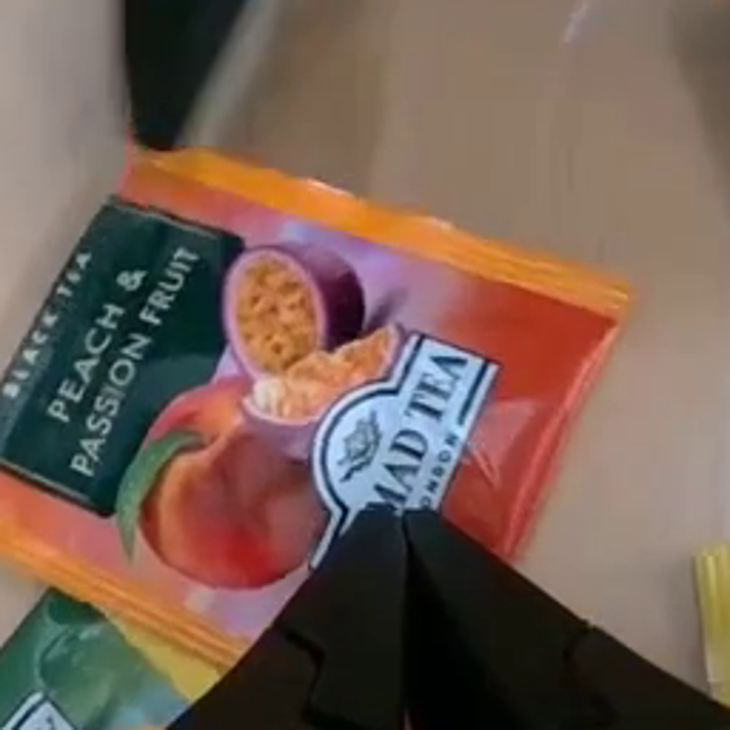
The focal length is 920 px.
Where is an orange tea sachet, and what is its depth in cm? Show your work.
Pixel: (303, 357)
Edges: (175, 642), (368, 203)
Size in the image = sqrt((368 - 175)^2 + (642 - 203)^2) = 480 px
Real size ≈ 5.9 cm
Distance from the camera = focal length * real size / size in the image = 920 * 5.9 / 480 = 11.3 cm
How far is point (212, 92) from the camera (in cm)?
13.2
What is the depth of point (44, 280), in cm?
12.8
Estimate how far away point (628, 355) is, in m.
0.105
